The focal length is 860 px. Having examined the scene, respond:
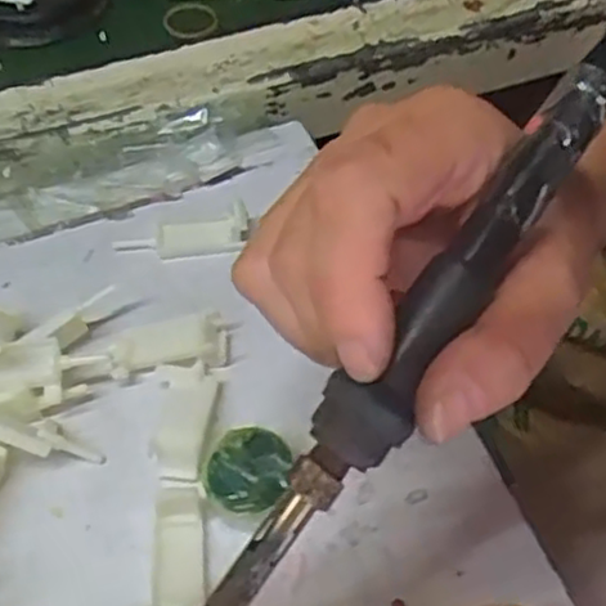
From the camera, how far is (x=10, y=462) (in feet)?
1.023

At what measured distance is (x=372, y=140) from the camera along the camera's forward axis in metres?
0.192

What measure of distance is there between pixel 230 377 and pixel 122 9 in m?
0.254

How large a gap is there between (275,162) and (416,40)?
0.351 feet

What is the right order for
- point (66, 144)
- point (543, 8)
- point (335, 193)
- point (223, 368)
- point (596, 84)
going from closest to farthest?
1. point (335, 193)
2. point (596, 84)
3. point (223, 368)
4. point (66, 144)
5. point (543, 8)

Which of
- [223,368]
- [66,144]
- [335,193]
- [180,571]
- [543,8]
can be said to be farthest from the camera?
[543,8]

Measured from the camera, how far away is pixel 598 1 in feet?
1.557

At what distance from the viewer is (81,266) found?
14.81 inches

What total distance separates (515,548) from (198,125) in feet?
0.797

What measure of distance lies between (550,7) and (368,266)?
13.52 inches

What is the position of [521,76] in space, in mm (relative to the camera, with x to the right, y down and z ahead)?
(126, -130, 490)

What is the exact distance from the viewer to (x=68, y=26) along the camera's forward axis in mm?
467

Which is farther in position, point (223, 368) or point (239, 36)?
point (239, 36)

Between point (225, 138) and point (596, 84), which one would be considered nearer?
point (596, 84)

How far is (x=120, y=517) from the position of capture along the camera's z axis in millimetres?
302

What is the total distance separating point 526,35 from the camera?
46.7cm

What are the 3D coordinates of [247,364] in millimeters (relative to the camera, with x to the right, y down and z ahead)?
(-22, 25, 342)

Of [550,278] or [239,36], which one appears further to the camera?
[239,36]

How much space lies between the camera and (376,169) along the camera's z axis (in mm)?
186

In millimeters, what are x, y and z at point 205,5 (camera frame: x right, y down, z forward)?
(-55, -168, 485)

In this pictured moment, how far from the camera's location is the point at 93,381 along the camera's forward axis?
335 mm

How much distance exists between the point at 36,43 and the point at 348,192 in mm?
339

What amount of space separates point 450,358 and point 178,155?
0.246 meters
